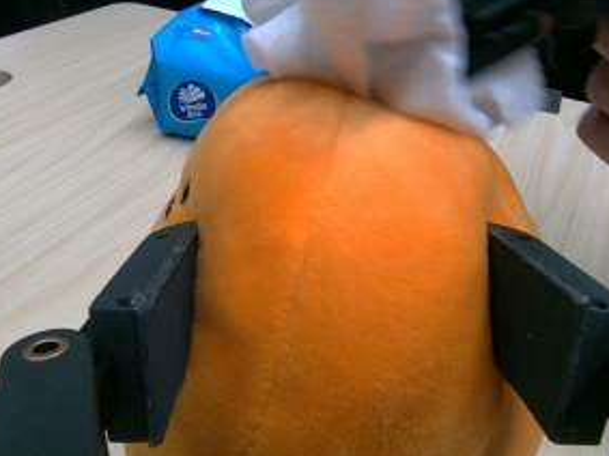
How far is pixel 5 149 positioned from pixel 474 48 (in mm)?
322

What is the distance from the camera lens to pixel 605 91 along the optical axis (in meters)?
0.159

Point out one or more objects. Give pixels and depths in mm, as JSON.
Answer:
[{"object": "orange plush toy", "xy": [345, 289], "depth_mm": 77}, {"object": "wipe", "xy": [377, 39], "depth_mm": 95}]

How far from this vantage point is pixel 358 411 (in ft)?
0.248

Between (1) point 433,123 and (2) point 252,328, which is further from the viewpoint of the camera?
(1) point 433,123

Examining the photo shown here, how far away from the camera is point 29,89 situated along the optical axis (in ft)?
1.265

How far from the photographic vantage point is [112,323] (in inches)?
2.55

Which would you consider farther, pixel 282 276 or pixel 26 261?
pixel 26 261

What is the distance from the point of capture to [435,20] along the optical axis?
90 mm

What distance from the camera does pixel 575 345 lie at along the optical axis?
6.9 centimetres

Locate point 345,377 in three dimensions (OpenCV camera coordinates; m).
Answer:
(0.007, 0.024, 0.075)

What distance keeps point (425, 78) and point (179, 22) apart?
25.6 cm

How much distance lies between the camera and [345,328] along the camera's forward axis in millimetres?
76

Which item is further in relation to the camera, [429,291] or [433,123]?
[433,123]

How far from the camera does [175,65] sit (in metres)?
0.295

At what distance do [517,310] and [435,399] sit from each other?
0.021m

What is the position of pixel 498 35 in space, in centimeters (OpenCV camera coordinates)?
(4.2, -4.2, 10.2)

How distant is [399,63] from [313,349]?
2.46 inches
